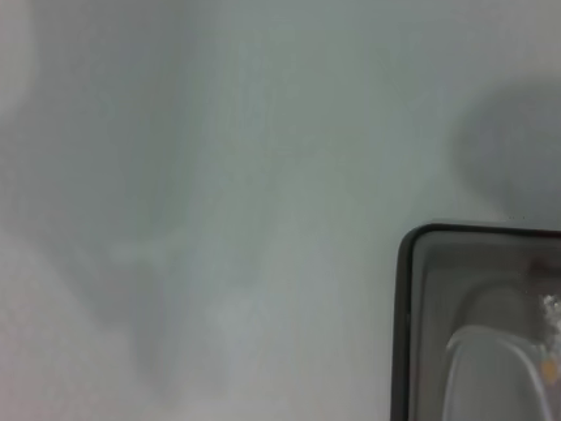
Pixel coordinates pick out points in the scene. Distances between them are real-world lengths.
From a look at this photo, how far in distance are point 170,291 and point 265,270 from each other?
0.03 meters

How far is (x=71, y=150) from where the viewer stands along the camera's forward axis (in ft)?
0.77

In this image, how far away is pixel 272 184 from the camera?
0.24 meters

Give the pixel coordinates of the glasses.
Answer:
(495, 411)

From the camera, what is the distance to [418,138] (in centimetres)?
24.5

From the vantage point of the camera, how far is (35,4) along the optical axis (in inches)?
9.33

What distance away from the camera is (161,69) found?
239 mm

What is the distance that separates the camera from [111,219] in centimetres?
23.6

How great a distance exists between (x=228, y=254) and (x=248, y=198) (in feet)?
0.06

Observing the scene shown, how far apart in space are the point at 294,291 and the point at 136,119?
0.07m

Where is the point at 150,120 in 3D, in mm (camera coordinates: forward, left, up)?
(238, 39, 27)

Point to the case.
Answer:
(406,372)

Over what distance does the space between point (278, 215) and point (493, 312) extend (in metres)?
0.07

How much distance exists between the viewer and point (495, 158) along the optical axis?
9.73 inches

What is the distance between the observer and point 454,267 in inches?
9.28

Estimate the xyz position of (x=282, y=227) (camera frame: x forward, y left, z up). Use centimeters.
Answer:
(24.0, -0.1, -0.5)
